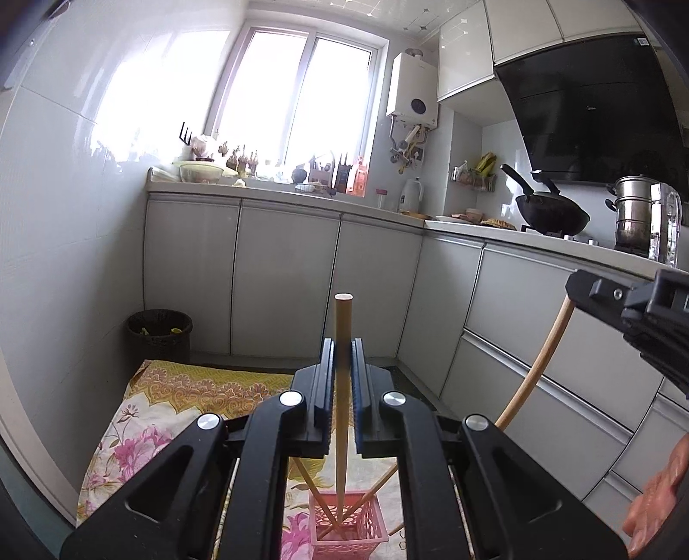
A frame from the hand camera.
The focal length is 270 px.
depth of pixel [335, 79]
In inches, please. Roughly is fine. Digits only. 59
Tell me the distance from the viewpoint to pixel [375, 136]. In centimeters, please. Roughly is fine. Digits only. 156
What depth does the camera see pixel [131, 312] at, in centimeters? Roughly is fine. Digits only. 76
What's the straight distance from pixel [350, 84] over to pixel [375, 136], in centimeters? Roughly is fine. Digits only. 50
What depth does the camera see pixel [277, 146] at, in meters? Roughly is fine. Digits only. 1.52
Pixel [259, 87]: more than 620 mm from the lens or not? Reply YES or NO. YES
